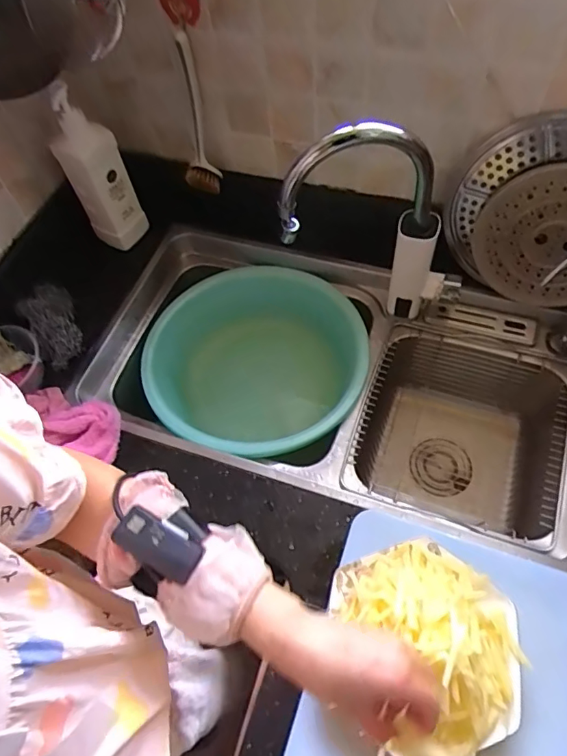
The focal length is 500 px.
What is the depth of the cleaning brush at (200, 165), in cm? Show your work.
Opposite edges: (184, 28), (196, 189)
Actual size across the view ≈ 24.9 cm
Size in the image = sqrt((196 - 184)^2 + (189 - 28)^2) = 161 px
Depth = focal length * actual size / size in the image = 500 * 24.9 / 161 = 77.3 cm
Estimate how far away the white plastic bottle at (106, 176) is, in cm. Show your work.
Opposite edges: (52, 87), (136, 242)
Actual size across the view ≈ 29.4 cm
Size in the image = sqrt((136 - 52)^2 + (242 - 87)^2) = 176 px
Depth = focal length * actual size / size in the image = 500 * 29.4 / 176 = 83.5 cm
